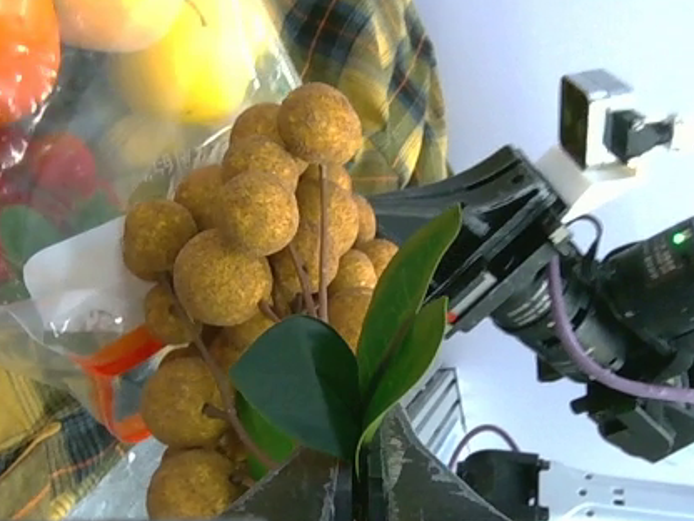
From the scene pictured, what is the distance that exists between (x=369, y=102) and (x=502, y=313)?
0.261 meters

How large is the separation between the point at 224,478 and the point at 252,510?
0.335 ft

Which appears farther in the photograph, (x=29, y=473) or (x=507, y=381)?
(x=507, y=381)

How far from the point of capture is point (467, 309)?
0.339 metres

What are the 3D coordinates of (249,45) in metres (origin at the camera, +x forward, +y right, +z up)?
(0.329, -0.048, 0.105)

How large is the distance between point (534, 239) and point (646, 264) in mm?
67

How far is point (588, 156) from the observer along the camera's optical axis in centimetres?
32.6

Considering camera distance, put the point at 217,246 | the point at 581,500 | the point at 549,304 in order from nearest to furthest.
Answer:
the point at 217,246, the point at 549,304, the point at 581,500

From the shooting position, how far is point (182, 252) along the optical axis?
0.179 m

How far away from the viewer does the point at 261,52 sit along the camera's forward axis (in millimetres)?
342

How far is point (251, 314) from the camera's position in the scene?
0.590 ft

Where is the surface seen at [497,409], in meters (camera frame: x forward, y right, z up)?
(0.883, 0.209, -0.207)

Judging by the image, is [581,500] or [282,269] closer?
[282,269]

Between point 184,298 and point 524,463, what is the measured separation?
0.461 meters

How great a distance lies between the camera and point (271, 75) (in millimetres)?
352

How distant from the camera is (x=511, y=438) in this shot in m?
0.861

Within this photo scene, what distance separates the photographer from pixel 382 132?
21.73 inches

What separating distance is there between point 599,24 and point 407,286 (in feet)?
2.437

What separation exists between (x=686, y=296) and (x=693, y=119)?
3.53 inches

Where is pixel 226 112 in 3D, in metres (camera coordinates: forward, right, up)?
(0.316, -0.057, 0.069)

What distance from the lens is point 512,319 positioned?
35.8 cm

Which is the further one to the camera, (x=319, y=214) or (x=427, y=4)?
(x=427, y=4)

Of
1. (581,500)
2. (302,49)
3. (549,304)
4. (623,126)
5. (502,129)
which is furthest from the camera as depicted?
(502,129)
